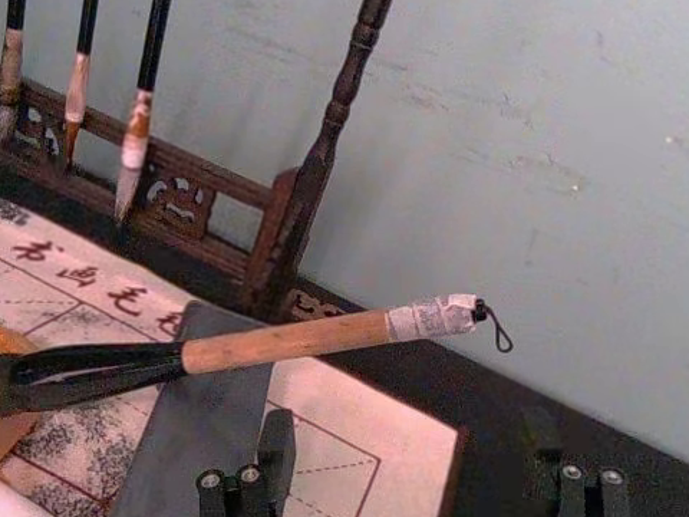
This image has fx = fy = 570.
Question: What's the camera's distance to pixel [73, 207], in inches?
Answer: About 17.1in from the camera.

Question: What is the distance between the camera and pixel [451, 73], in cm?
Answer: Its depth is about 37.4cm.

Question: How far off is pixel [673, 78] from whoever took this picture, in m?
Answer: Pixel [673, 78] sits about 0.330m away.

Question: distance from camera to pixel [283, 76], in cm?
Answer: The camera is 41.5cm from pixel [283, 76].

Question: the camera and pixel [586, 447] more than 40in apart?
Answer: No

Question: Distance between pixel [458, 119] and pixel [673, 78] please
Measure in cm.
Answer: Estimated: 13.5cm.

